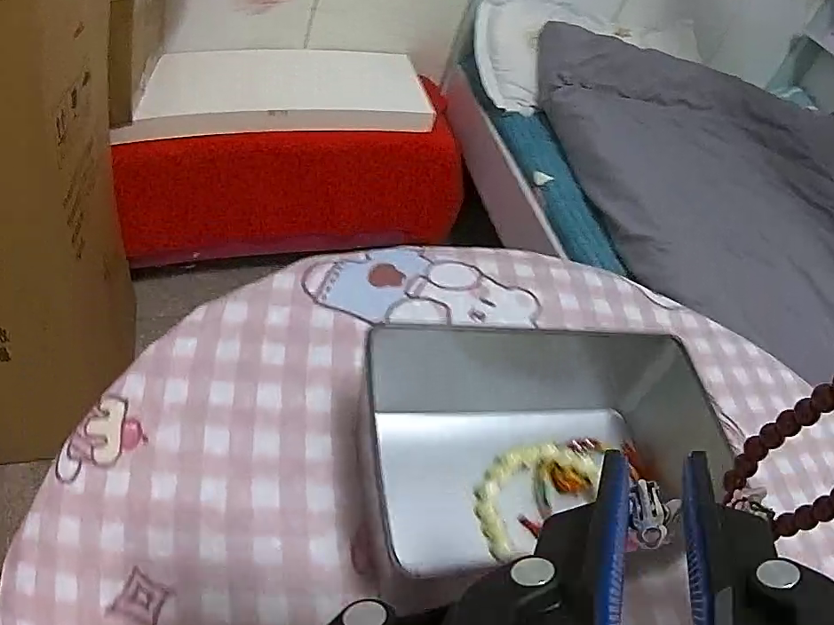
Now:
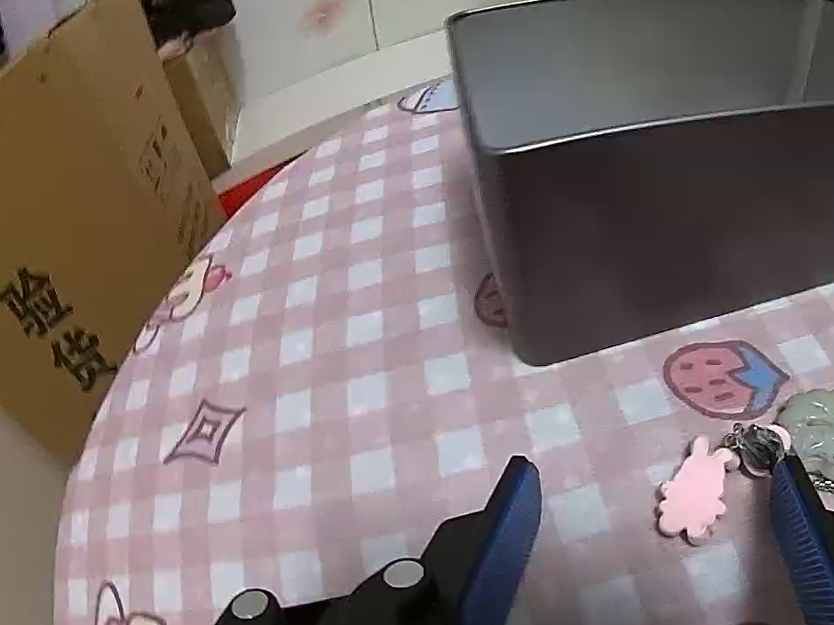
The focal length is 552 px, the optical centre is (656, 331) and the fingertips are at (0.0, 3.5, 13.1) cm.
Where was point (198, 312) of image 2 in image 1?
[119, 467]
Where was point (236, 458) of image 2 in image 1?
out of view
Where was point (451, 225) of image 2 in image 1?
[336, 467]
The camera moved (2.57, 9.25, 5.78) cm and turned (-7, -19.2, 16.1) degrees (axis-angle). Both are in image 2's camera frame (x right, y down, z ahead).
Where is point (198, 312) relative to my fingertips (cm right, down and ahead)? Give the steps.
Same point in image 1: (119, 467)
Lens distortion: too large to triangulate
Depth by eye: about 14.8 cm
Right of the camera: about -16.6 cm
Down from the camera: about -0.7 cm
Offset = (right, down, depth) - fingertips = (-16.6, -0.7, 14.8) - (0.0, 3.5, 13.1) = (-16.6, -4.2, 1.7) cm
Between the fingers? no
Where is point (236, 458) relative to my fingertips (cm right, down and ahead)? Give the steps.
Same point in image 1: out of view, so can't triangulate
Depth by eye: about 11.8 cm
Right of the camera: about -11.8 cm
Down from the camera: about 3.6 cm
Offset = (right, down, depth) - fingertips = (-11.8, 3.6, 11.8) - (0.0, 3.5, 13.1) = (-11.8, 0.1, -1.3) cm
Between the fingers? no
